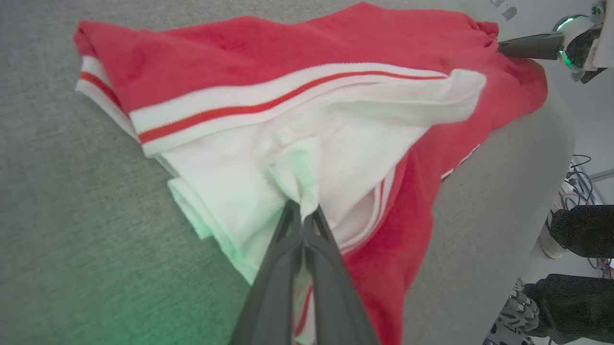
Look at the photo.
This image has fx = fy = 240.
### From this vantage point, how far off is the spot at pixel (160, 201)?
3in

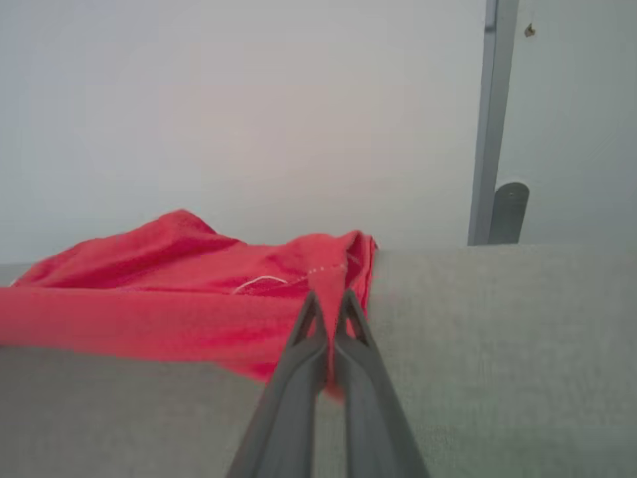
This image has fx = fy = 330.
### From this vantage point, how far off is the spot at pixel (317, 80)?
14in

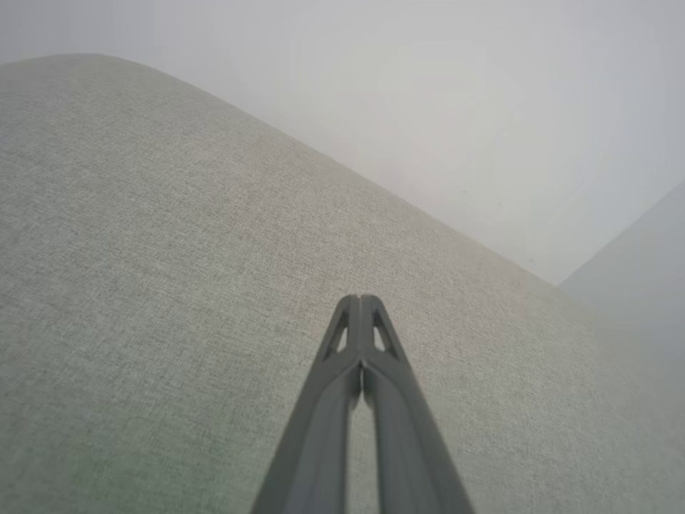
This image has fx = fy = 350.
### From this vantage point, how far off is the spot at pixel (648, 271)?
28in

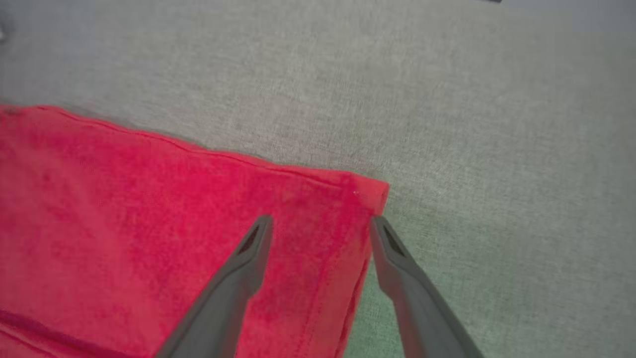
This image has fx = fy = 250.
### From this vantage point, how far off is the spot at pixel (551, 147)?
6in

